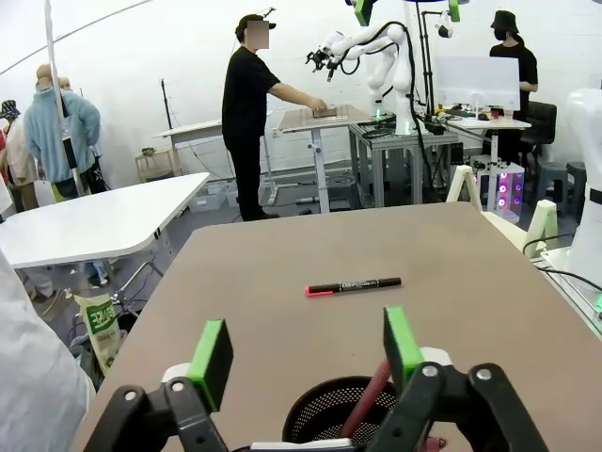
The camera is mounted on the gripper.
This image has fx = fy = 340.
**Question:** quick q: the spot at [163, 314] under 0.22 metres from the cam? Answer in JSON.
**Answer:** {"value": false}

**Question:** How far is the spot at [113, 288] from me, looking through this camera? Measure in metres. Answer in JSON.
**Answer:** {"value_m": 2.17}

